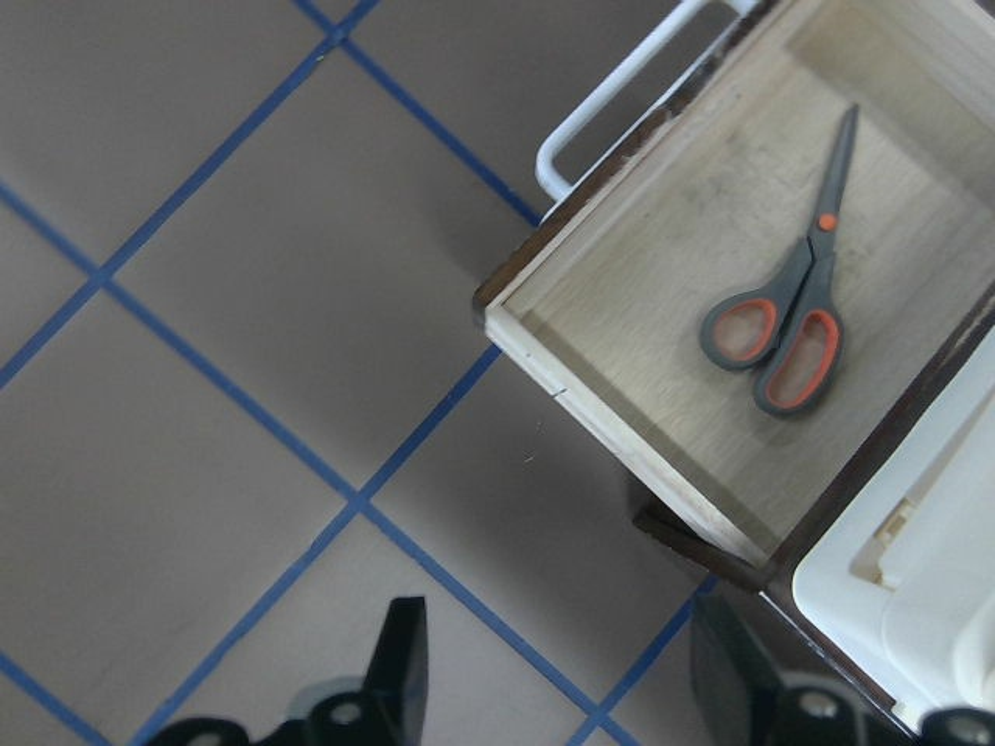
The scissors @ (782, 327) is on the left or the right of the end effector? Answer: right
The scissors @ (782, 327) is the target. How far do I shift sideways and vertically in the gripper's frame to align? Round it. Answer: 16 cm to the right, 6 cm up
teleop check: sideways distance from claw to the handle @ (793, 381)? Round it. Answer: 17 cm to the right
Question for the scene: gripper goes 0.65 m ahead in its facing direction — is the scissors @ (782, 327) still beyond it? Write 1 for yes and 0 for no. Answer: 0
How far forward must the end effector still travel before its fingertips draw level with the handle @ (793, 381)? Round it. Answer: 28 cm
